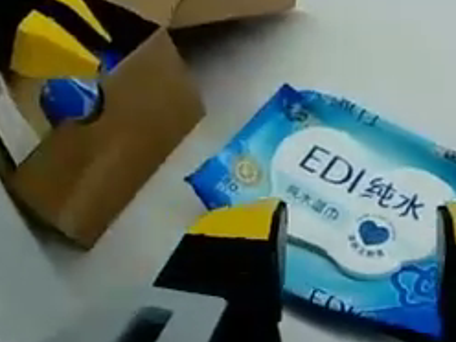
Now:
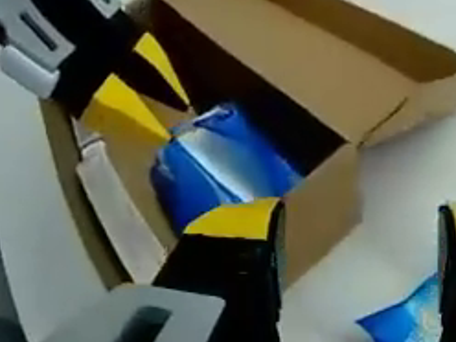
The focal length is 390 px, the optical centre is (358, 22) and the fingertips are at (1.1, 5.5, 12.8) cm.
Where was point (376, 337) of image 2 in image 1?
[196, 187]
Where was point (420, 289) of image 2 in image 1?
[231, 143]
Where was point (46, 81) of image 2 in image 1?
out of view
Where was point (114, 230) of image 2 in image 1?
[12, 144]
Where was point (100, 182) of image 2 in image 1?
[3, 116]
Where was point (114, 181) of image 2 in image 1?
[13, 111]
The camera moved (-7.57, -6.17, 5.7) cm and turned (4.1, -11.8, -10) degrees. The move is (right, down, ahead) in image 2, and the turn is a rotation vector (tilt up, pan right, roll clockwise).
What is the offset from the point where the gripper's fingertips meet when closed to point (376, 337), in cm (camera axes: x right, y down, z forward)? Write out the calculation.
Same point in image 1: (196, 187)
Lens distortion: too large to triangulate
Estimated depth ≈ 14.5 cm
Right of the camera ≈ 0.8 cm
Down from the camera ≈ 15.5 cm
Offset = (right, down, depth) − fingertips = (0.8, 15.5, 14.5) − (1.1, 5.5, 12.8) = (-0.3, 10.0, 1.7) cm
Would closing now pinch that exact spot? no
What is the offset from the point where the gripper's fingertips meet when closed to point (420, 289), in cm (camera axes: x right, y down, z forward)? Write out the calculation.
Same point in image 1: (231, 143)
Lens distortion: too large to triangulate
Estimated depth ≈ 16.9 cm
Right of the camera ≈ 3.2 cm
Down from the camera ≈ 14.1 cm
Offset = (right, down, depth) − fingertips = (3.2, 14.1, 16.9) − (1.1, 5.5, 12.8) = (2.1, 8.6, 4.1) cm
Would closing now pinch that exact spot? no
